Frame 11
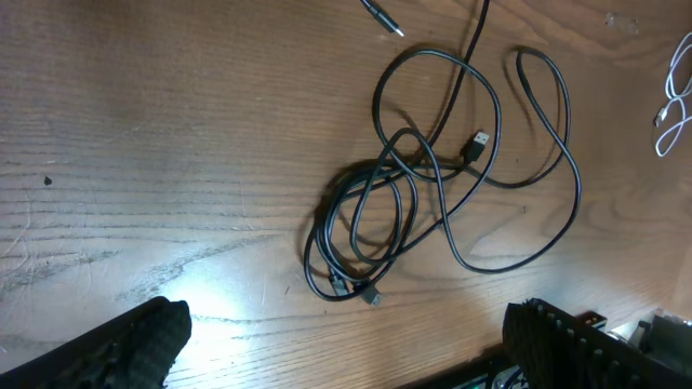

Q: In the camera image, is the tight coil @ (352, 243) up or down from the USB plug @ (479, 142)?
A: Down.
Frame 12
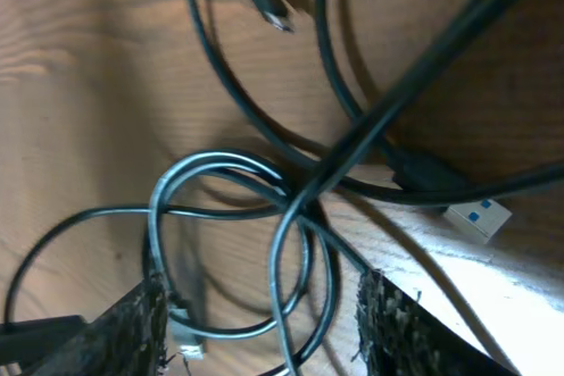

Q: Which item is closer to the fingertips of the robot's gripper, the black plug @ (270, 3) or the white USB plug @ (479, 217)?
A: The white USB plug.
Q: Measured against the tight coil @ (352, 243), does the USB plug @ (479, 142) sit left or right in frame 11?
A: Right.
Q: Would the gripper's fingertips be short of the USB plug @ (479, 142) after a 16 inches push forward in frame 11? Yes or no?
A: No.
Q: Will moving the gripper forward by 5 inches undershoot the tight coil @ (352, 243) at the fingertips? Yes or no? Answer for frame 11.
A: Yes.
